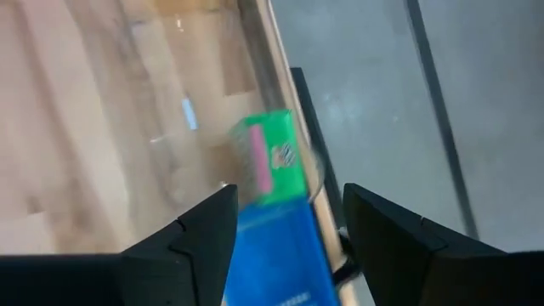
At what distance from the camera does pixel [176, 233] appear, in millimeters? Depth: 67 mm.
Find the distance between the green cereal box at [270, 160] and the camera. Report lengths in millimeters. 223 mm, roughly.
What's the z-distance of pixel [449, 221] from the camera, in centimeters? Somewhere near 142.2 cm.
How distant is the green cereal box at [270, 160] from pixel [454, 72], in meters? About 1.647 m.
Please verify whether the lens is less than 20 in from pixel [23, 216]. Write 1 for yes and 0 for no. 1
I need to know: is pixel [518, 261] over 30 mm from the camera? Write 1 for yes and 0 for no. 1
